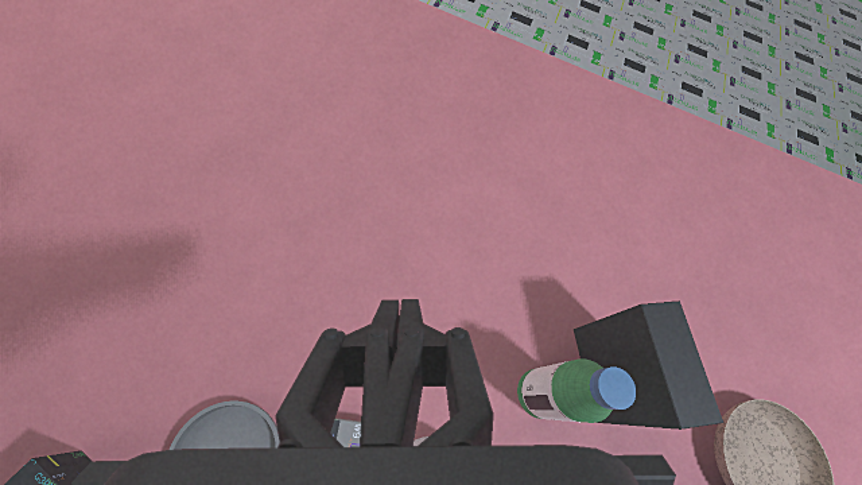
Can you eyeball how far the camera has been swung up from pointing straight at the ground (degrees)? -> Approximately 24°
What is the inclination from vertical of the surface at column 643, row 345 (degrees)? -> Approximately 0°
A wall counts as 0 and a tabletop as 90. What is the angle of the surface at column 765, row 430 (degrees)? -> Approximately 90°
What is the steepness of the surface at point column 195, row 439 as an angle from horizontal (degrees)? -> Approximately 1°
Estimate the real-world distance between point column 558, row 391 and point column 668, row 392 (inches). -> Approximately 3 inches
